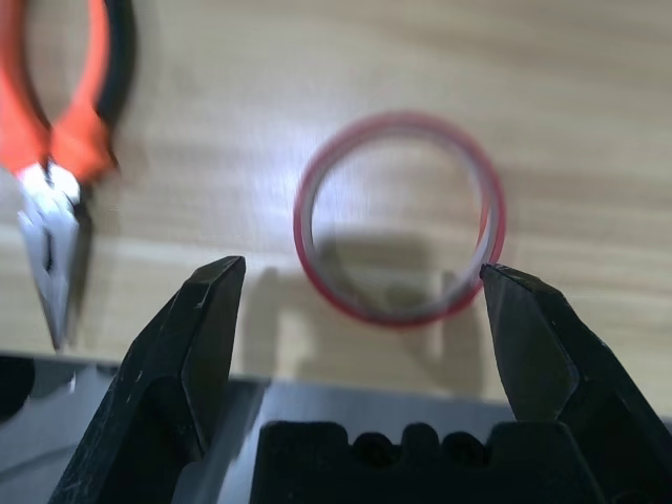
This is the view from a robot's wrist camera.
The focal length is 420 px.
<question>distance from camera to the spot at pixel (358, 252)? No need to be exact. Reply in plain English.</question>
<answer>From the lens, the spot at pixel (358, 252) is about 0.20 m away.</answer>
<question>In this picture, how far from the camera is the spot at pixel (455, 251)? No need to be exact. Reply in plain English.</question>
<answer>Measured from the camera, the spot at pixel (455, 251) is 0.20 m away.</answer>
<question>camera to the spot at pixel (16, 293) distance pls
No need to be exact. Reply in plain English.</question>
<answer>Along the camera's viewing axis, the spot at pixel (16, 293) is 0.19 m out.</answer>
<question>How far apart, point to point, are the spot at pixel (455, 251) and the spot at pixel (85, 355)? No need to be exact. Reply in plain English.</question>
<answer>The segment joining the spot at pixel (455, 251) and the spot at pixel (85, 355) has a length of 0.18 m.</answer>
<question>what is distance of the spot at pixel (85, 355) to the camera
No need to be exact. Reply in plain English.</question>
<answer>The distance from the camera to the spot at pixel (85, 355) comes out to 0.20 m.</answer>
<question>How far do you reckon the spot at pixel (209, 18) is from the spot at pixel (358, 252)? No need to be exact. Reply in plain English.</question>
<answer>From the spot at pixel (209, 18) to the spot at pixel (358, 252) it is 0.13 m.</answer>
